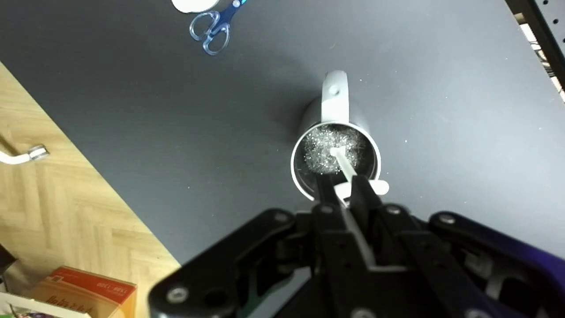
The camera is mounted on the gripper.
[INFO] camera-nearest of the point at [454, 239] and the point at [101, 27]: the point at [454, 239]
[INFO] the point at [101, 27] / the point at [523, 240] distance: 78.5 centimetres
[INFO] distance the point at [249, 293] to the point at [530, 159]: 56.5 centimetres
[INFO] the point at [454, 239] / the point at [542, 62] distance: 49.9 centimetres
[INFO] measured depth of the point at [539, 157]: 50.2 centimetres
